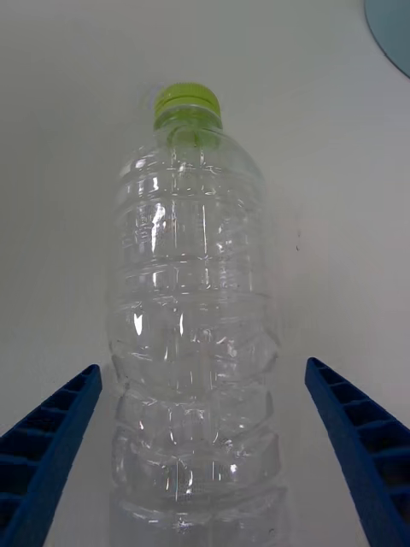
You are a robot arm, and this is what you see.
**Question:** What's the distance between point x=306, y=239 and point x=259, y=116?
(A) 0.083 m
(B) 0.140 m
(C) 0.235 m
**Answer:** A

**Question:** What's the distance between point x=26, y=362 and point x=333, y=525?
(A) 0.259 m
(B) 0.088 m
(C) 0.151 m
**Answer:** C

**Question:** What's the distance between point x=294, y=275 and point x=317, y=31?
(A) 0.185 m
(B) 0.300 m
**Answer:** A

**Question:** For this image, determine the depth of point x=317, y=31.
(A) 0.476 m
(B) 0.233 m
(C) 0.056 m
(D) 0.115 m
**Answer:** B

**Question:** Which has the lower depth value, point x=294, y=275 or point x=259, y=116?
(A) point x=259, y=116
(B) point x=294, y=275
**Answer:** B

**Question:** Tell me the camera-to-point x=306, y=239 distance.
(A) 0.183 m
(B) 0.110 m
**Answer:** A

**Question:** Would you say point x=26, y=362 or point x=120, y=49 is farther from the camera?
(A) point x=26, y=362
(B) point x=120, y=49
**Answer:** B

